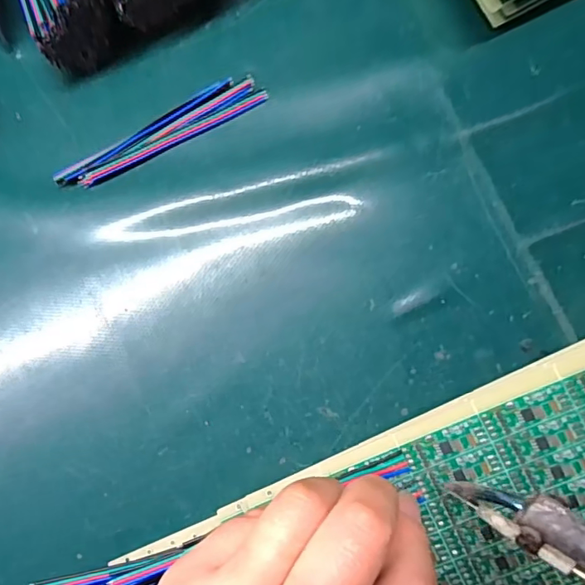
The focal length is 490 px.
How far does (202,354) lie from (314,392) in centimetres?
5.7

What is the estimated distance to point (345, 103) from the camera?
0.889ft

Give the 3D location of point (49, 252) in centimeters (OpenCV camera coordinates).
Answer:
(-12.6, -2.1, 24.7)

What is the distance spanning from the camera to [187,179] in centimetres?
26.1

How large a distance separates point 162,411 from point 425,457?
0.392ft

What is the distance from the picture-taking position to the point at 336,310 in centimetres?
24.8

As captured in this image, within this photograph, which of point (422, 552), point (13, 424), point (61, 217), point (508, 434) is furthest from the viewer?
point (61, 217)

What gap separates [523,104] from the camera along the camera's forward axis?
0.275 metres

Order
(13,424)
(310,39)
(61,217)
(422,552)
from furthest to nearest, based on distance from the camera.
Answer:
(310,39)
(61,217)
(13,424)
(422,552)

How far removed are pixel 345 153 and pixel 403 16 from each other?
0.230 ft

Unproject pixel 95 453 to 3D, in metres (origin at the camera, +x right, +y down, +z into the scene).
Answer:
(-0.098, 0.080, 0.224)

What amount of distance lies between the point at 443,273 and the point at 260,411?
10.7cm

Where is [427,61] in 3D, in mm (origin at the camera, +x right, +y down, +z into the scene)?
(59, -105, 278)

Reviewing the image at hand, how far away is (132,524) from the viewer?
21.8 cm

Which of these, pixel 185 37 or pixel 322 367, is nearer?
pixel 322 367

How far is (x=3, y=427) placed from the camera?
224 millimetres

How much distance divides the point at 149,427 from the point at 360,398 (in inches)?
4.04

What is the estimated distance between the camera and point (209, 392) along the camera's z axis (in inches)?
9.26

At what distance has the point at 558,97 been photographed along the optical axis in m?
0.276

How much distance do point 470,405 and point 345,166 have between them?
0.127 meters

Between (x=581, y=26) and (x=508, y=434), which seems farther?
(x=581, y=26)

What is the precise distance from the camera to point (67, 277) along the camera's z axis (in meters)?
0.245

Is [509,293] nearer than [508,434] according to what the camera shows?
No
